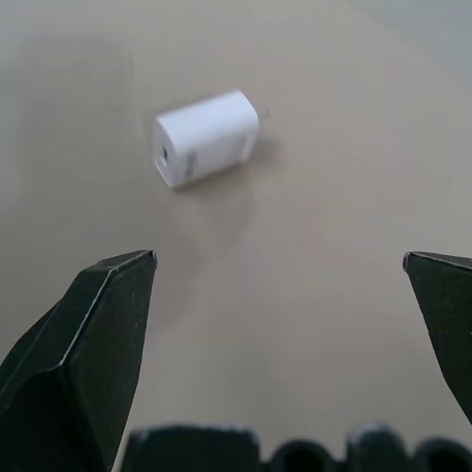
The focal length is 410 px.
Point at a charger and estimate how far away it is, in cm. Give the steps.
Position in the image: (207, 138)
Endpoints: (155, 156), (258, 115)
Span in the image = sqrt((258 - 155)^2 + (156 - 115)^2) = 111 px
True span: about 5.7 cm
Distance = focal length * true span / span in the image = 410 * 5.7 / 111 = 21.1 cm
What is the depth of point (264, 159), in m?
0.239
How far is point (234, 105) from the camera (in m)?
0.206
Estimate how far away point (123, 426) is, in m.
0.076
